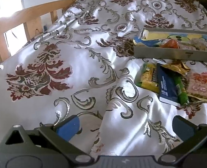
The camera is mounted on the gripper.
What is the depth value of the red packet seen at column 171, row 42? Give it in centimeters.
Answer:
42.1 centimeters
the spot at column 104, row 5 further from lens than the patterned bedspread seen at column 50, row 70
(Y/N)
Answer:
Y
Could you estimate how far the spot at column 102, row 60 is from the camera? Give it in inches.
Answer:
14.3 inches
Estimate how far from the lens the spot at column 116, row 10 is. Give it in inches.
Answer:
27.3 inches
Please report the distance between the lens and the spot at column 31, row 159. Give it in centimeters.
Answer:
5.7 centimeters
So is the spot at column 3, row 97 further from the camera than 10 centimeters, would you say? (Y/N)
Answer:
Y
